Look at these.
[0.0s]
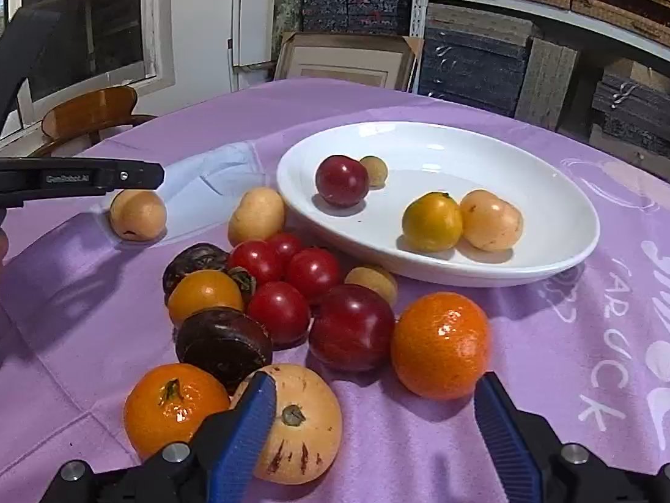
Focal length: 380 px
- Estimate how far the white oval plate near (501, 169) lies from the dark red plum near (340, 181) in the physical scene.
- 0.184m or so.
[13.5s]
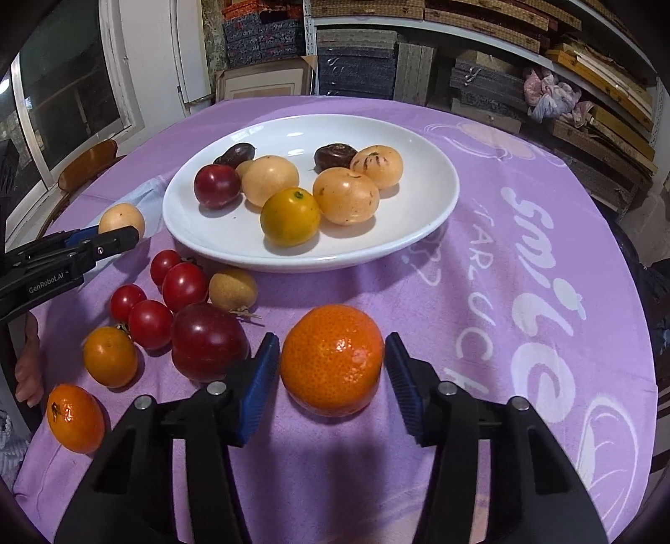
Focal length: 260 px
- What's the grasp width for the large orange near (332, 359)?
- My estimate is 0.044m.
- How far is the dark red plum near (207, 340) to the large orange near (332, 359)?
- They're about 0.057m apart.
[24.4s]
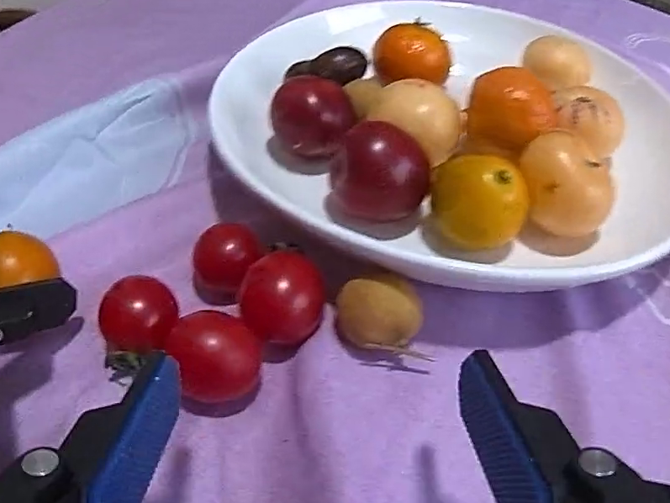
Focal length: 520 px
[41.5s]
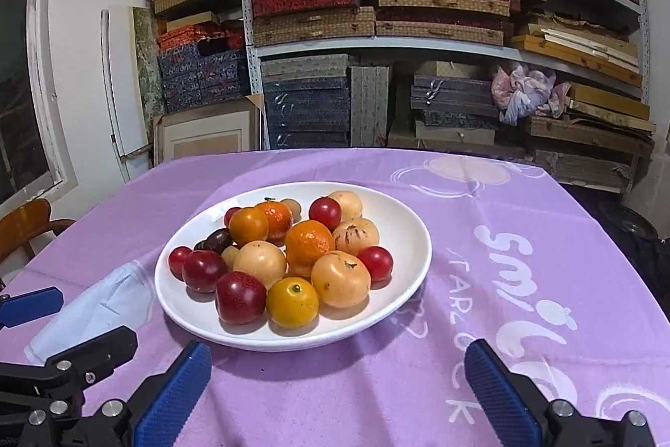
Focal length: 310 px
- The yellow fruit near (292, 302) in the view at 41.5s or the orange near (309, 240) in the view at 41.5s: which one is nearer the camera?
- The yellow fruit, it seems.
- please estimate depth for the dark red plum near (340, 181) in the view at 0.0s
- Looks like 0.257m.
